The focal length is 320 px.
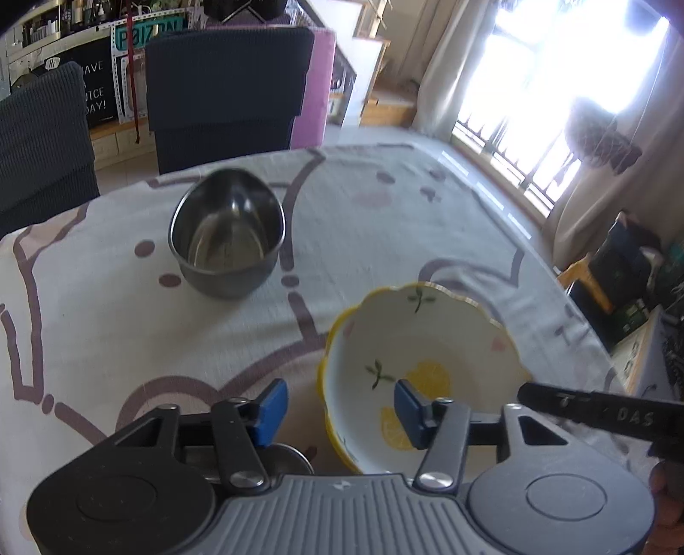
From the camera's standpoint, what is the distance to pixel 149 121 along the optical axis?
1.986 feet

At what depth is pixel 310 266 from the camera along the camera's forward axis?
10.63 inches

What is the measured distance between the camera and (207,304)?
22.7cm

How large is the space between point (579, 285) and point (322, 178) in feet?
5.282

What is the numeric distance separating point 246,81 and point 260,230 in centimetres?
59.7

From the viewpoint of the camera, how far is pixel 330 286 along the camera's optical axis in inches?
10.30

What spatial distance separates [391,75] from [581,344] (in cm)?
291.7

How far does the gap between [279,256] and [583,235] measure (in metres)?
2.088

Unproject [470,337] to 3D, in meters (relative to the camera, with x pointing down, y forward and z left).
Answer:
(0.039, 0.200, -0.086)

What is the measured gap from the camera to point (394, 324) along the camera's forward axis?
0.635 ft

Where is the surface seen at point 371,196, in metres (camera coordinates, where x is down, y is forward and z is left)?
(-0.091, 0.351, -0.033)

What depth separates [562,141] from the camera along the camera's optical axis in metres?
1.789

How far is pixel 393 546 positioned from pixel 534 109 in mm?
2745

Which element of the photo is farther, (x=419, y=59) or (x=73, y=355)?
(x=419, y=59)

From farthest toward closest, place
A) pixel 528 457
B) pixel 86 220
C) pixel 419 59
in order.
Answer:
pixel 419 59
pixel 86 220
pixel 528 457

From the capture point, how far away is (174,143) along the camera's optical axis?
2.255 feet

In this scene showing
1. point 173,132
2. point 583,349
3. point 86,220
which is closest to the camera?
point 86,220

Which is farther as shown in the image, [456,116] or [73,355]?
[456,116]

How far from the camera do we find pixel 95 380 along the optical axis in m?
0.167

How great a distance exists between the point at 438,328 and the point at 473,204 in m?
0.264

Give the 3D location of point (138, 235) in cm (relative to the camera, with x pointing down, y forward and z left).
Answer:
(-4.3, 25.1, 18.5)

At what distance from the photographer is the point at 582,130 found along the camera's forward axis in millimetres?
1058

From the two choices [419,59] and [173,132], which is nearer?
[173,132]
